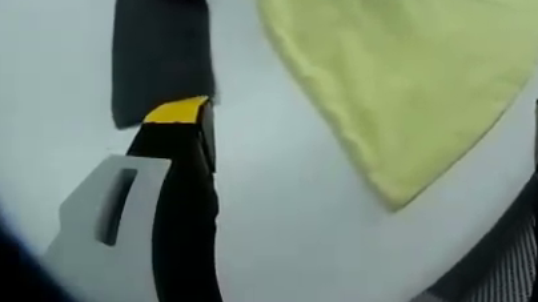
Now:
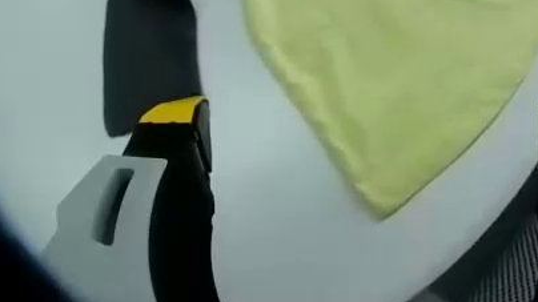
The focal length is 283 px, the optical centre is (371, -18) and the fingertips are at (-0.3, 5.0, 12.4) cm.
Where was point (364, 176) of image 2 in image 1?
[376, 168]
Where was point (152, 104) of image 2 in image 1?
[156, 103]
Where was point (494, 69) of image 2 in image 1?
[502, 66]
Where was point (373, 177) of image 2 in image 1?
[386, 169]
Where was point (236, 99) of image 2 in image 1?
[250, 91]
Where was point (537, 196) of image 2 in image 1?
[534, 195]
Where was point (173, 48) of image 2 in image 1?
[185, 41]
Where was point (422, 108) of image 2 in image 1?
[434, 102]
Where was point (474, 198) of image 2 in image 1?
[483, 192]
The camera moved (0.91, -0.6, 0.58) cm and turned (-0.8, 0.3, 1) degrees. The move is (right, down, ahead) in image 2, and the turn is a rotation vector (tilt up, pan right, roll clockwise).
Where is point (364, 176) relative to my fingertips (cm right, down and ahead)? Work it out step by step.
Match in image 1: (376, 168)
Lens distortion: too large to triangulate
Estimated depth ≈ 14.4 cm
Right of the camera ≈ -0.5 cm
Down from the camera ≈ 11.9 cm
Offset = (right, down, depth) − fingertips = (-0.5, 11.9, 14.4) − (-0.3, 5.0, 12.4) = (-0.2, 6.9, 2.0) cm
Between the fingers? no
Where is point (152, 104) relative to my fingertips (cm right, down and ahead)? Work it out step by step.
Match in image 1: (156, 103)
Lens distortion: too large to triangulate
Estimated depth ≈ 13.9 cm
Right of the camera ≈ -15.4 cm
Down from the camera ≈ 8.5 cm
Offset = (right, down, depth) − fingertips = (-15.4, 8.5, 13.9) − (-0.3, 5.0, 12.4) = (-15.1, 3.5, 1.5) cm
Between the fingers? no
